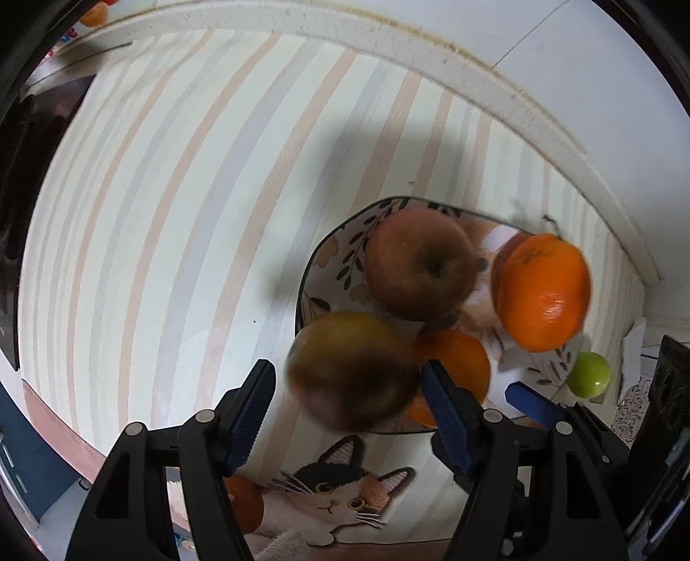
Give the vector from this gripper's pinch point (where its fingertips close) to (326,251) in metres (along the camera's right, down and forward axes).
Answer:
(-0.012, -0.058, 0.021)

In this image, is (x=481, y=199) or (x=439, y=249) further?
(x=481, y=199)

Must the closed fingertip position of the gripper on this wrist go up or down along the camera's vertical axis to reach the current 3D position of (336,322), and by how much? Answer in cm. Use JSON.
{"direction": "up", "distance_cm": 2.2}

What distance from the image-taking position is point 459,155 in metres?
0.19

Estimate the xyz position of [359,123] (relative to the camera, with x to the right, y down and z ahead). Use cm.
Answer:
(1.0, -13.4, 17.8)

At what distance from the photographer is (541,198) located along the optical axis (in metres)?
0.21

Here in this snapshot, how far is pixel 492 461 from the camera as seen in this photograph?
0.05m

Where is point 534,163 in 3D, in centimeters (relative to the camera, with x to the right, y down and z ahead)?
(20.3, -13.9, 20.7)

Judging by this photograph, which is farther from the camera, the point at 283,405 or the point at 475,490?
the point at 283,405

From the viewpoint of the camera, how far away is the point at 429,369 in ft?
0.34

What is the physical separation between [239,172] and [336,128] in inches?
3.19

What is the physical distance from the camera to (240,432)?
0.07 metres

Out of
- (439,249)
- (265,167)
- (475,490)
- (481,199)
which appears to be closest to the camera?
(475,490)

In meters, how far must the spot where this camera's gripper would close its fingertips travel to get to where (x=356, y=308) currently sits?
0.05

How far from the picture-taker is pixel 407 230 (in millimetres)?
120

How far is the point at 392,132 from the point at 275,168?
0.318 ft

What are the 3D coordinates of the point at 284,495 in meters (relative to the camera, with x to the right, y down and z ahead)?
(-0.055, 0.180, 0.180)

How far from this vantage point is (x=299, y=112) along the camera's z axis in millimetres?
170

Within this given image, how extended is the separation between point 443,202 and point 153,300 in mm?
237

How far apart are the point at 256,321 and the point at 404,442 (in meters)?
0.15

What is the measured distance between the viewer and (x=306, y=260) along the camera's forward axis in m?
0.18

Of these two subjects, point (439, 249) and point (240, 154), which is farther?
point (240, 154)

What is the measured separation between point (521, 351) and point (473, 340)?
0.325 ft

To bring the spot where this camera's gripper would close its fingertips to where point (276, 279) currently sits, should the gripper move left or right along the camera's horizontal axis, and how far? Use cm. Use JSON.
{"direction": "left", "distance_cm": 4.7}

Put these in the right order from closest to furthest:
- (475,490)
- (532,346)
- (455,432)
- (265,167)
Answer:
(475,490) → (455,432) → (532,346) → (265,167)

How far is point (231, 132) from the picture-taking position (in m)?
0.16

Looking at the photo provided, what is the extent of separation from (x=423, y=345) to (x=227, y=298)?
0.13m
